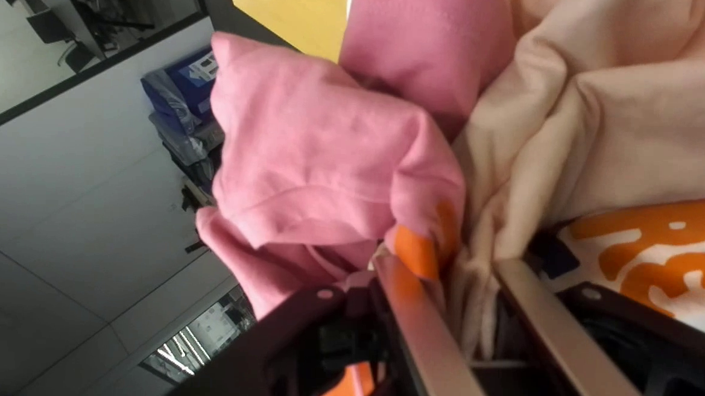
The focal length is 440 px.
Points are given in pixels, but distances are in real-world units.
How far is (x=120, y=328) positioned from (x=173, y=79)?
2.373 metres

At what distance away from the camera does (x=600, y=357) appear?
0.279ft

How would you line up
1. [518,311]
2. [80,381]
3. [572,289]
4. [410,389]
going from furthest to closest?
[80,381] > [572,289] > [518,311] > [410,389]

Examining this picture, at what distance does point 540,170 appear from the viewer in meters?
0.124

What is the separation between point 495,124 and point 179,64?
2786mm

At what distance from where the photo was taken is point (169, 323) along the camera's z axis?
377.4 cm

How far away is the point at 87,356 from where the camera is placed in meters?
3.666

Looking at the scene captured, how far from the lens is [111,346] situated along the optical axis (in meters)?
3.696

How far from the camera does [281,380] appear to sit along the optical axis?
0.342ft

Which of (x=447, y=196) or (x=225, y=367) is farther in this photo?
(x=447, y=196)

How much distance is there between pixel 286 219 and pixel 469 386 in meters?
0.087

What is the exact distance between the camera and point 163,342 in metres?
3.724

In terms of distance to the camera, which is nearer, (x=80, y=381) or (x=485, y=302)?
(x=485, y=302)

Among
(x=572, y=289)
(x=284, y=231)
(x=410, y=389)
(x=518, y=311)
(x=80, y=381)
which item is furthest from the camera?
(x=80, y=381)

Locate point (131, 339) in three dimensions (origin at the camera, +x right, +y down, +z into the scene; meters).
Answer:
(-1.874, 1.196, 3.716)

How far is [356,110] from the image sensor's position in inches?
5.25

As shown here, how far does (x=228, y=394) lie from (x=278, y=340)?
20 mm

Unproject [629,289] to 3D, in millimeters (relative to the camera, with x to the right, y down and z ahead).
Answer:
(84, 28, 135)

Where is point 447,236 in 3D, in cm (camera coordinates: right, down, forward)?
(2.6, 1.1, 12.3)

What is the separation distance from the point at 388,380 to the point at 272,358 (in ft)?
0.094

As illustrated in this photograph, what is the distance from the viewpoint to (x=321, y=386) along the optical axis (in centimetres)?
11.4
